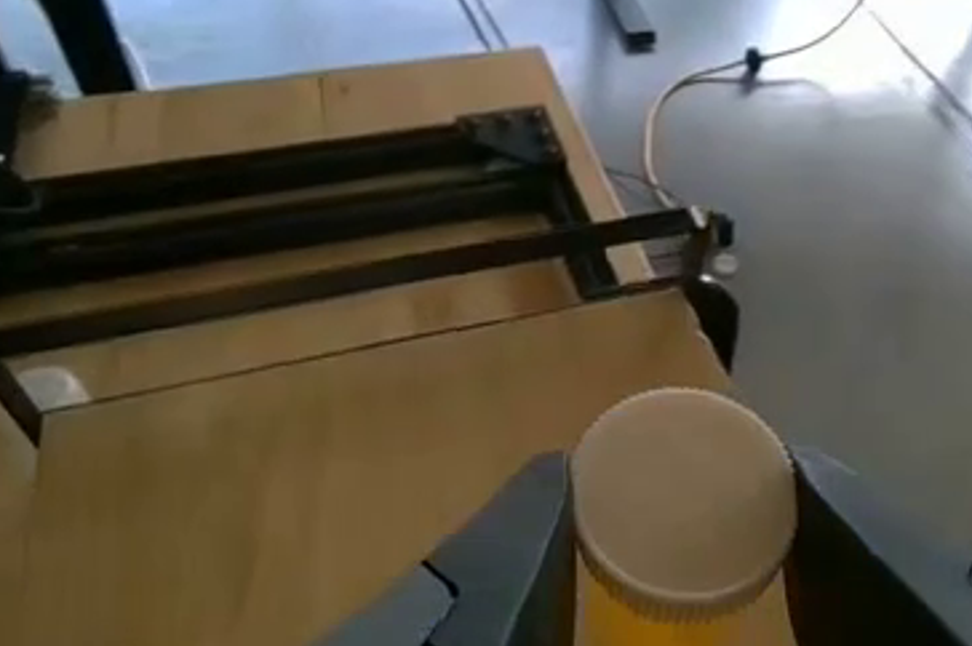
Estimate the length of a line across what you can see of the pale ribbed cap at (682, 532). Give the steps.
Actual span ≈ 2.6 cm
Edges: (682, 391), (682, 620)
Span in the image = 620 - 391 = 229 px
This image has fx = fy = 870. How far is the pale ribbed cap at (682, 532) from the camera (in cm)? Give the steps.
Depth = focal length * actual span / span in the image = 870 * 2.6 / 229 = 9.9 cm
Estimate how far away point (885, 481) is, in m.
1.412
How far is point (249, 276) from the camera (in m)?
0.480
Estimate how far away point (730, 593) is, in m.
0.088
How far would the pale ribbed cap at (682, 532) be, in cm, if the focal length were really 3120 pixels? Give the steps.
Depth = focal length * actual span / span in the image = 3120 * 2.6 / 229 = 35.4 cm
